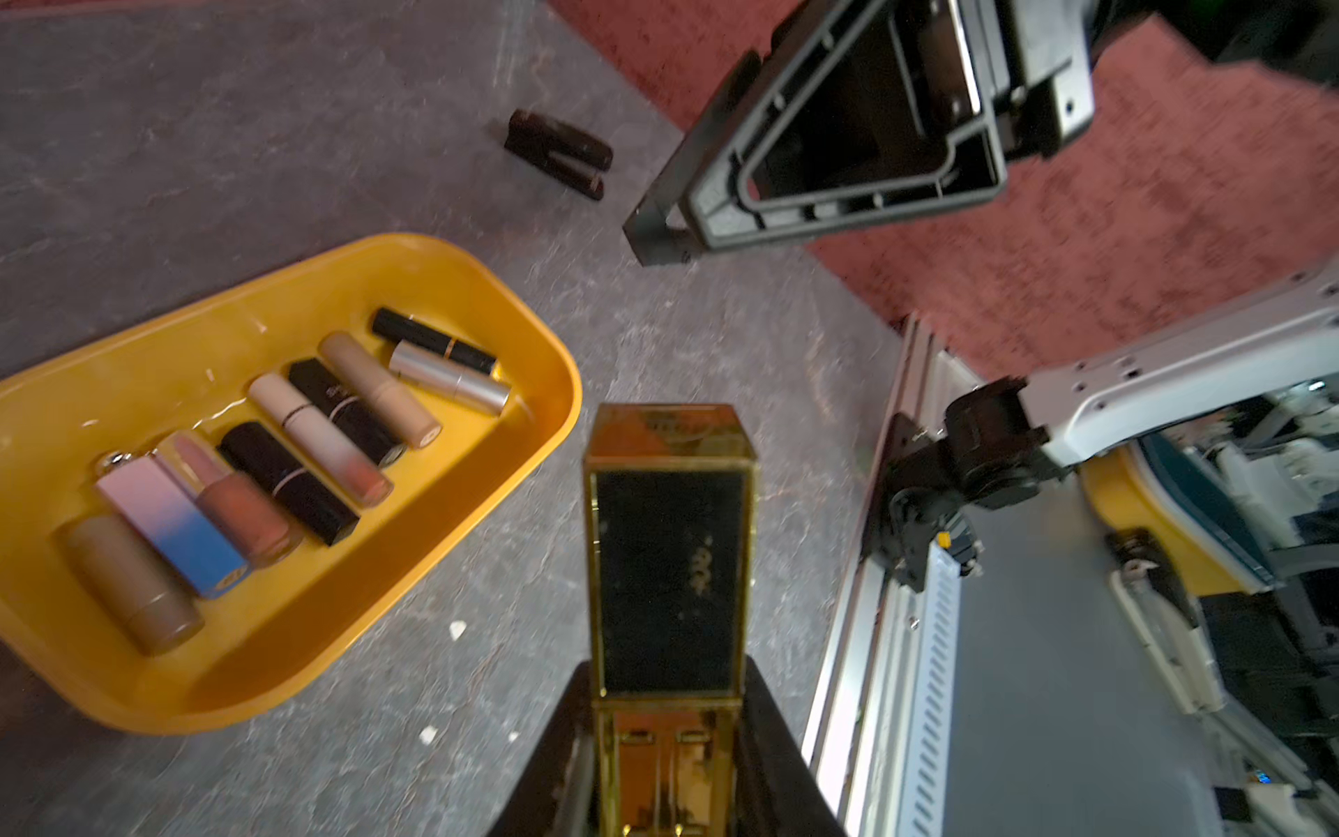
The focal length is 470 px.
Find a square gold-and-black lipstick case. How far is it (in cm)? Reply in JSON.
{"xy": [671, 463], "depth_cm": 6.1}
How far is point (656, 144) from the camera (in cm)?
60.6
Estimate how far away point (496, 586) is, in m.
0.29
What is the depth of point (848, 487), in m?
0.48
